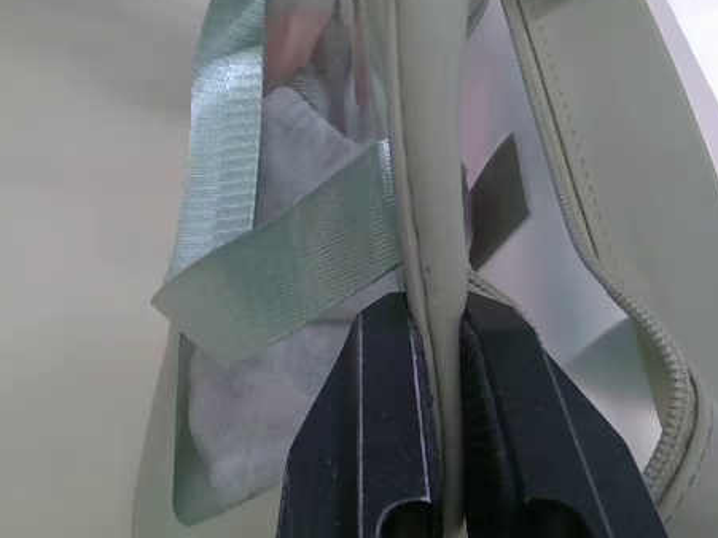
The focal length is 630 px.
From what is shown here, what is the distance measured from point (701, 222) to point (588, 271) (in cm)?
2.7

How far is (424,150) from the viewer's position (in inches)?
3.45

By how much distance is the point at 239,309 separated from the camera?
4.88 inches

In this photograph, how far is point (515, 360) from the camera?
0.232 ft

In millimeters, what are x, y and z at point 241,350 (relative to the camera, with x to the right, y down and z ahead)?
(-24, 17, 129)

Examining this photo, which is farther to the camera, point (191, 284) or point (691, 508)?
point (191, 284)

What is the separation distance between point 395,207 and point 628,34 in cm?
8.8

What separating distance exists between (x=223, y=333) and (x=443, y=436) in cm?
6.8

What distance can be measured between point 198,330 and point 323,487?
0.277ft

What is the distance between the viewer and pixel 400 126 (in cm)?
8.9

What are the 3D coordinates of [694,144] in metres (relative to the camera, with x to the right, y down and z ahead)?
(0.070, -0.026, 0.131)

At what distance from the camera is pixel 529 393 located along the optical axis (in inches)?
2.63

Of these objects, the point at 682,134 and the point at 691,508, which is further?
the point at 682,134

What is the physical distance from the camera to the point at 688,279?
0.376 feet

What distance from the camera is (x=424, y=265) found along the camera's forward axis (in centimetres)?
8.2

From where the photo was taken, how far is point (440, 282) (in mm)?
80

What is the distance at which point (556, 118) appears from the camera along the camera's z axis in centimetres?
12.6

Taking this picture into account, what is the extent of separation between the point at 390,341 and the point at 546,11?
102mm

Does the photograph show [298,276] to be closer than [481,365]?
No

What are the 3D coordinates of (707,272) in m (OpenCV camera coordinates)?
(0.065, 0.001, 0.116)
